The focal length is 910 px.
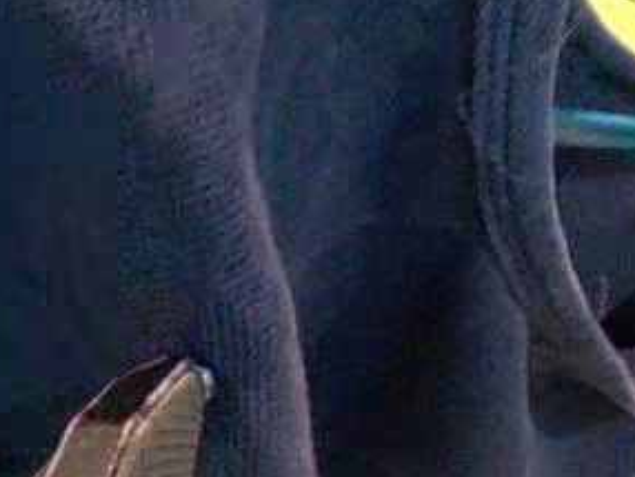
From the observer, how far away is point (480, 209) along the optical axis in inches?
5.55

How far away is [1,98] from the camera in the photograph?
3.99 inches

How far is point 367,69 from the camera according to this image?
4.78 inches

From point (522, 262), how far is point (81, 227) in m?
0.071

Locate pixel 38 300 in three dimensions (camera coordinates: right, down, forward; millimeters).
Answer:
(-36, 8, 119)

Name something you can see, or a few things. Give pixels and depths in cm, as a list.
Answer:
- navy cloth [27, 72]: 9.9 cm

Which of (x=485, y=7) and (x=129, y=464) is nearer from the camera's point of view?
(x=129, y=464)

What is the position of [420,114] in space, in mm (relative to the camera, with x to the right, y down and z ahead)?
(15, -18, 128)

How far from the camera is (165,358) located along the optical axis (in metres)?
0.105

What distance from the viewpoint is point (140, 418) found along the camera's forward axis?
0.295 feet

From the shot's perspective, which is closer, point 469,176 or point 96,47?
point 96,47

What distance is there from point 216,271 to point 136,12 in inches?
1.30

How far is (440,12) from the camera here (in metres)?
0.119

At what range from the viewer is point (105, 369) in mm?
109

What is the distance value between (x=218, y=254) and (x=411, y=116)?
0.037 m

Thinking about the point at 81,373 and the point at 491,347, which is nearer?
the point at 81,373

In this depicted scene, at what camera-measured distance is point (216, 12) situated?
97 mm
